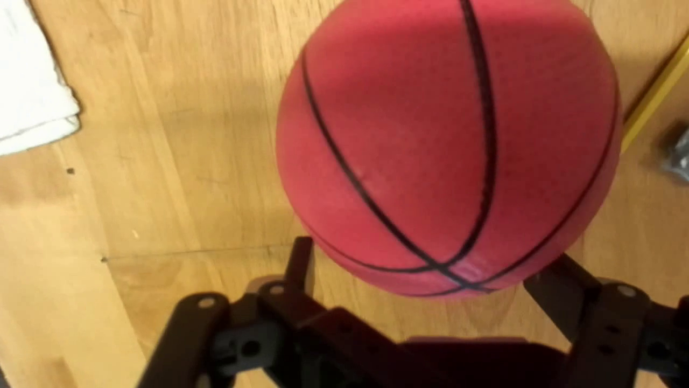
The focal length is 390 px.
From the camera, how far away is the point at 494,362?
8.9 centimetres

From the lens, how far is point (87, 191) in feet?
0.85

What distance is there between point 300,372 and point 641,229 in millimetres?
198

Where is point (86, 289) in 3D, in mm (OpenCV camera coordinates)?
(-191, 68, 292)

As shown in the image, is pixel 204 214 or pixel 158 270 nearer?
pixel 204 214

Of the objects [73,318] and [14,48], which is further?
[73,318]

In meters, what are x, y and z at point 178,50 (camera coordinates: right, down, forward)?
(-0.091, -0.079, 0.215)

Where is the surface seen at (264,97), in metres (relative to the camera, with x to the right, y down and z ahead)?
(-0.045, -0.054, 0.216)

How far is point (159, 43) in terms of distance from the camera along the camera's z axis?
0.22 meters

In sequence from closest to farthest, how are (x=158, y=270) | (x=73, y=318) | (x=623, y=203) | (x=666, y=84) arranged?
(x=666, y=84), (x=623, y=203), (x=158, y=270), (x=73, y=318)

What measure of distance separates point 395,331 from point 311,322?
179 mm

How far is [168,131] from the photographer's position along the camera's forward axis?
9.21 inches

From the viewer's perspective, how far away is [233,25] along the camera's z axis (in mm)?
205

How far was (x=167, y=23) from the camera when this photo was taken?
0.21 metres

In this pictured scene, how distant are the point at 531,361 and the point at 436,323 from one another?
0.545ft

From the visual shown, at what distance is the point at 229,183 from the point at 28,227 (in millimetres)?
163

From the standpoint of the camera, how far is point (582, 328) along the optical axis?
9.2cm

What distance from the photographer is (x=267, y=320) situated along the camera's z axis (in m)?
0.11

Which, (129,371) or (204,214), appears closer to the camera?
(204,214)

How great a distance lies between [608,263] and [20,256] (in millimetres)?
391

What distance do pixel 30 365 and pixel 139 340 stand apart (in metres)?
0.12

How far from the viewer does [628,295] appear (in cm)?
11.3

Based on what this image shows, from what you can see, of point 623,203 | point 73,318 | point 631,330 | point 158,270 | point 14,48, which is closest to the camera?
point 631,330
